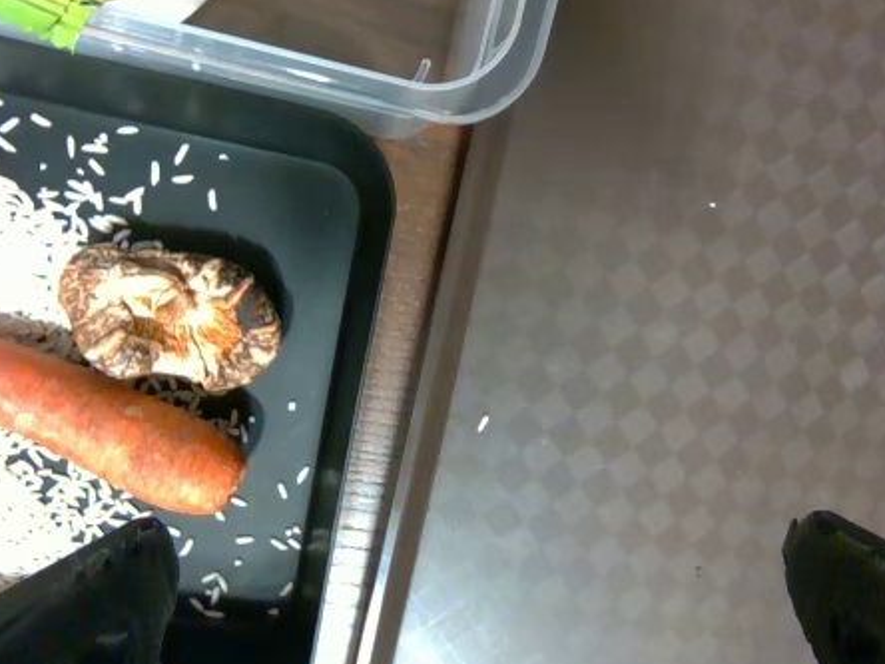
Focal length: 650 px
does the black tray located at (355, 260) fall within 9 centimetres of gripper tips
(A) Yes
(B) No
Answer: B
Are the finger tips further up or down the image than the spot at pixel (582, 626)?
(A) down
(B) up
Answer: B
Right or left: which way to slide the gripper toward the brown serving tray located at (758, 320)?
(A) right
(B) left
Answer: A
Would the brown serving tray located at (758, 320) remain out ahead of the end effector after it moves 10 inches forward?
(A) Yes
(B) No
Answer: B
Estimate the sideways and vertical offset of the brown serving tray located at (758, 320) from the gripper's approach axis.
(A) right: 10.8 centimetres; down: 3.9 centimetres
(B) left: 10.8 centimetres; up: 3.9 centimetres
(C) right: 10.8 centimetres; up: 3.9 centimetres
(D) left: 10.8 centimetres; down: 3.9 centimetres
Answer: A
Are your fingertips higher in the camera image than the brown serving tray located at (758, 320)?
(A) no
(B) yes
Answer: A
